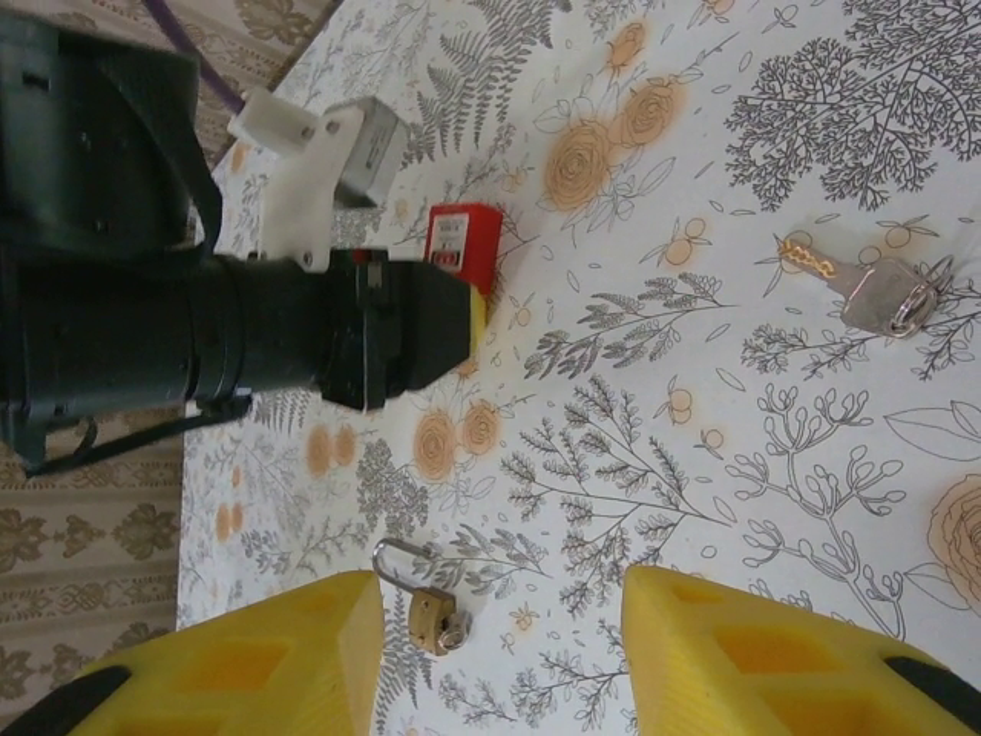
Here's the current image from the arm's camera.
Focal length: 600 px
If the photo is rotated 90 degrees clockwise, which ends up farther left: the small brass padlock at 437,627 or the key at 891,299?
A. the small brass padlock B. the key
Answer: A. the small brass padlock
Someone ordered these by distance from the lens, farthest first: the small brass padlock at 437,627, then the key at 891,299. Is that correct or wrong?
A. wrong B. correct
Answer: B. correct
With columns numbered from the left edge, is the column shift that would bring the key at 891,299 to the centre positive or negative?
A. negative B. positive
Answer: A. negative
Suppose the small brass padlock at 437,627 and the key at 891,299 were aligned directly in front of the lens, one behind the other. Which would hide the other, the small brass padlock at 437,627 or the key at 891,299?
A. the small brass padlock B. the key
Answer: B. the key
If the image centre were the origin and the x-axis pointed right, would the key at 891,299's x value be negative or positive?
A. negative B. positive
Answer: B. positive
